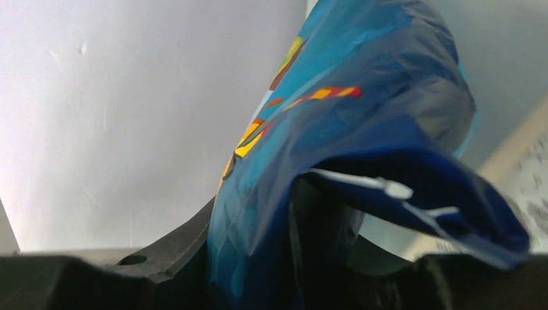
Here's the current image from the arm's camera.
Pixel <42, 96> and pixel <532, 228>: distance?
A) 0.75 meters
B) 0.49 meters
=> B
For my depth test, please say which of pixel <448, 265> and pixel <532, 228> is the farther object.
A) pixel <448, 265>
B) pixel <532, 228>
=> B
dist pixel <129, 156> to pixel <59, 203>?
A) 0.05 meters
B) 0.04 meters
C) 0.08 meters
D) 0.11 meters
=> D
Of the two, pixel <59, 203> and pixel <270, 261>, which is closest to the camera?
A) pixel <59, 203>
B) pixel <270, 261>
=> B
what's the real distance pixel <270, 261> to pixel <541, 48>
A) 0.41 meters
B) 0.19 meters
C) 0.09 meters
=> B
